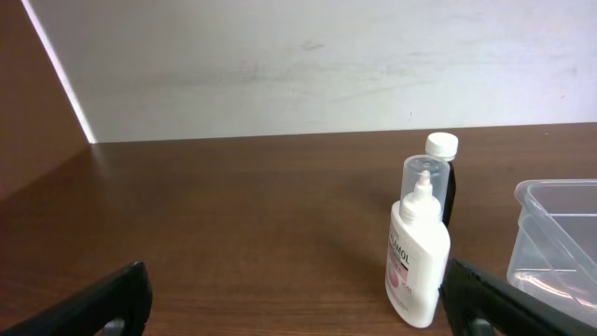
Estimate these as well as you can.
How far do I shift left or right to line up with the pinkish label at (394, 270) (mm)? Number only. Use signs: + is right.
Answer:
80
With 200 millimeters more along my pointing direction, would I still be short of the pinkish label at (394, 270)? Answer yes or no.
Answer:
no
